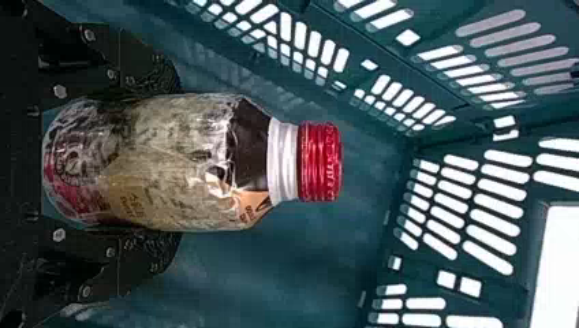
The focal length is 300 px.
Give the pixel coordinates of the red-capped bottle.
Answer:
(205, 157)

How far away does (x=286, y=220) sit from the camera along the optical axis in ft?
0.955

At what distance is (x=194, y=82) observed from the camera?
10.93 inches
